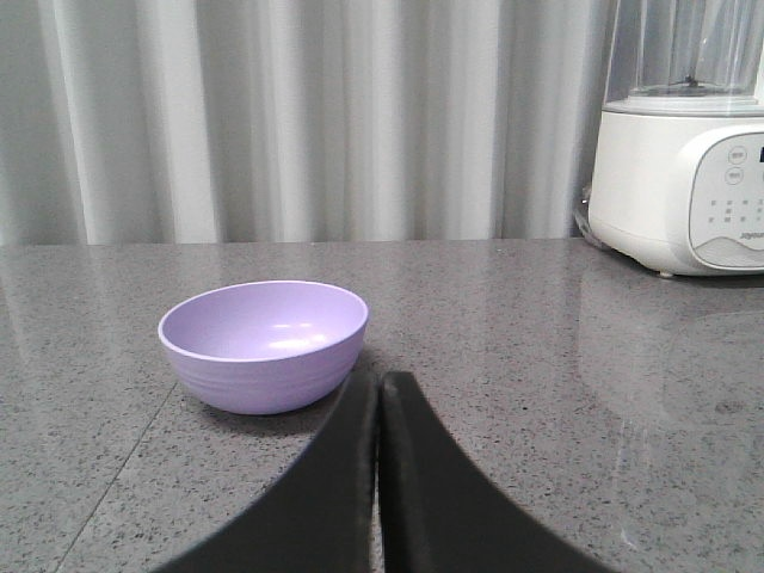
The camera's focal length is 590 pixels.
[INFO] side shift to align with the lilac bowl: Left by 3.6 inches
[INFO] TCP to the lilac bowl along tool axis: 11.4 inches
